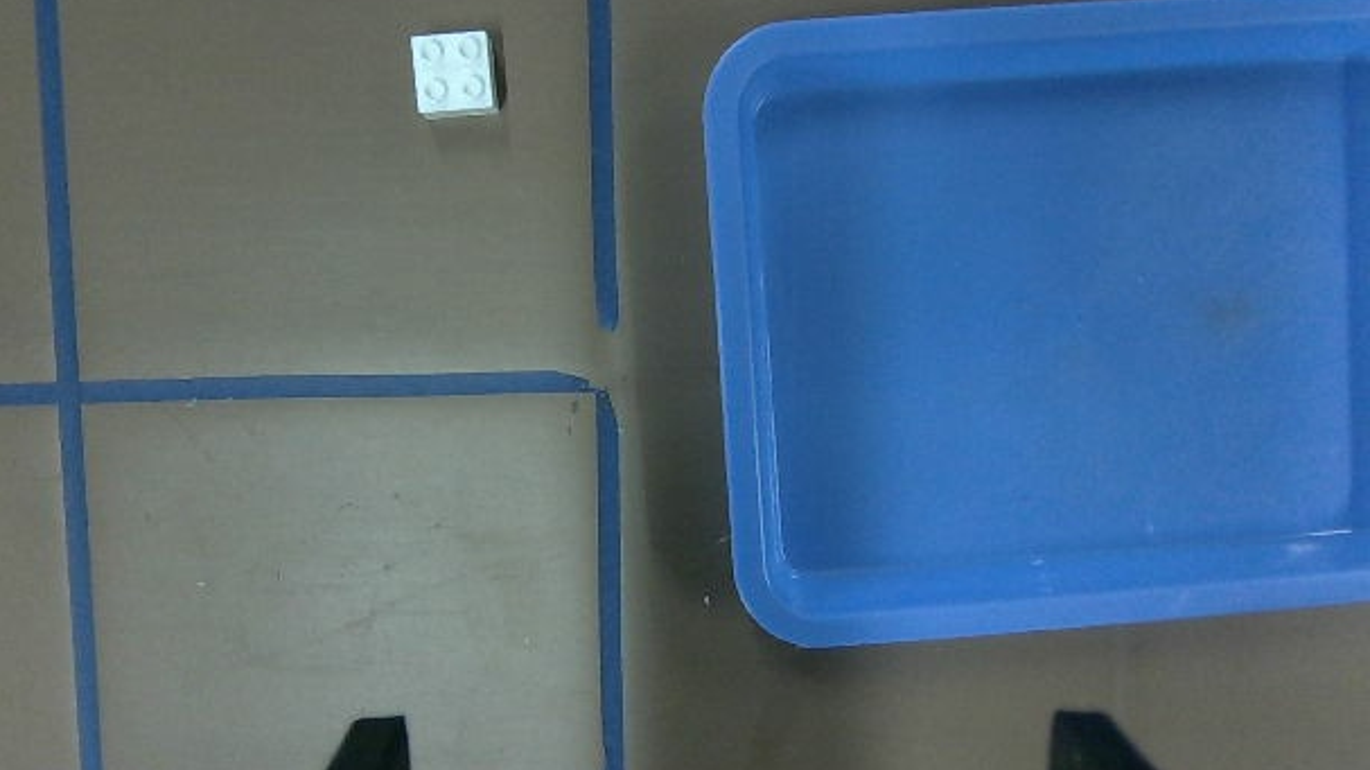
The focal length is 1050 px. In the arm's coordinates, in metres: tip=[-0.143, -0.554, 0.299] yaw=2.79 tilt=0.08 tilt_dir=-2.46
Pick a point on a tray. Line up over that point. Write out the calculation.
Tray: pixel (1041, 254)
Where the gripper would land: (660, 443)
Gap right in the image: about 0.172 m
Gap up in the image: about 0.083 m
Image right, in the arm's axes = (cos(yaw), sin(yaw)) = (cos(2.79), sin(2.79)) = (-0.939, 0.344)
Image up, in the arm's axes = (-sin(yaw), cos(yaw)) = (-0.344, -0.939)
Move = gap right * image right + gap up * image up = 0.172 * (-0.939, 0.344) + 0.083 * (-0.344, -0.939) = (-0.190, -0.019) m
Goal = tip + move = (-0.143, -0.554) + (-0.190, -0.019) = (-0.333, -0.573) m
Distance to move = sqrt((-0.190)^2 + (-0.019)^2) = 0.191 m
Already lined up (within 0.02 m)? 0.191 >= 0.02, so no
